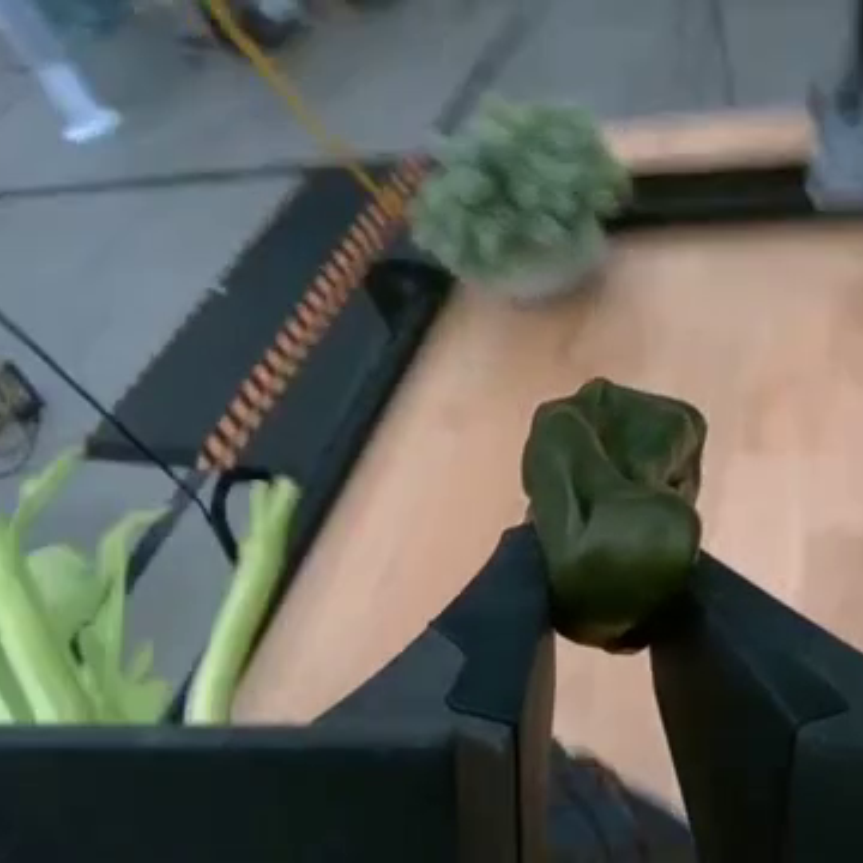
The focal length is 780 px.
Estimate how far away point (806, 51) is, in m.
2.601
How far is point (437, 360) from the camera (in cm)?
60.3
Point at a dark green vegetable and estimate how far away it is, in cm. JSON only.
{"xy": [612, 509], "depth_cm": 9.0}
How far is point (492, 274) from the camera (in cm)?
56.9
